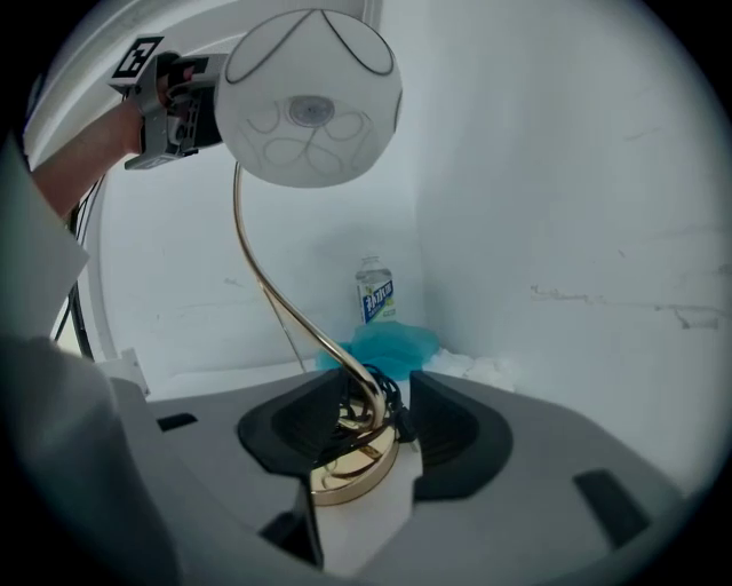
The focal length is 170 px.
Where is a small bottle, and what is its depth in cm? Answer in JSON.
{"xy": [375, 292], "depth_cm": 28.9}
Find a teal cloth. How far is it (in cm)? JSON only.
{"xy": [390, 342], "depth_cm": 25.0}
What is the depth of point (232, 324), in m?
0.286
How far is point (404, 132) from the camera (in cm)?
28.3
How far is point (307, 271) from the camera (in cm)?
30.7
